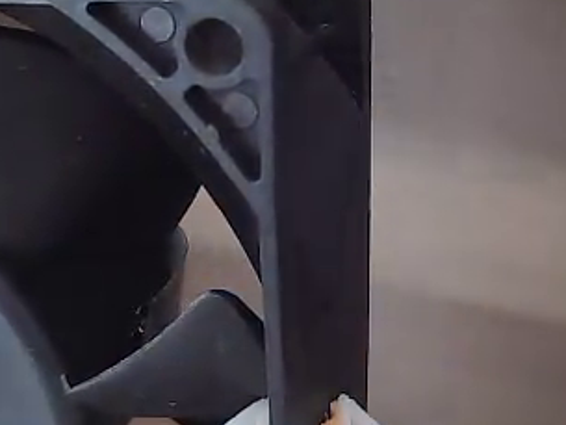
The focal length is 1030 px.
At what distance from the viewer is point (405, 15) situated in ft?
0.708

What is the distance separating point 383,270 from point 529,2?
69 millimetres

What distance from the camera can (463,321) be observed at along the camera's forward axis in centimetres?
22.7

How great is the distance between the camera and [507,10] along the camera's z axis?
20.7 centimetres

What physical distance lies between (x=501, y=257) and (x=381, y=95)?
4.4 centimetres

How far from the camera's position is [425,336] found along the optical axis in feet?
0.758

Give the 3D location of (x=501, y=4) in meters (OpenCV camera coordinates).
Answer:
(0.046, -0.044, 0.207)

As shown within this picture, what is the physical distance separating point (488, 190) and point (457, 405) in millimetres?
52

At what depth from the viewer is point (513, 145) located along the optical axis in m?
0.214

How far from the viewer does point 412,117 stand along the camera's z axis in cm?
22.1

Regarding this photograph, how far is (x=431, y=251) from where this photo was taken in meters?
0.226

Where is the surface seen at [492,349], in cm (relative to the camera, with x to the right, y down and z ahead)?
(4.7, 3.1, 22.6)

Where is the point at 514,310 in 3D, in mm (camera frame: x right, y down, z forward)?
(51, 22, 222)

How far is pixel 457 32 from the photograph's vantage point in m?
0.212

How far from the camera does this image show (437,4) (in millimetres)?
212

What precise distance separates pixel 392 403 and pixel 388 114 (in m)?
0.068
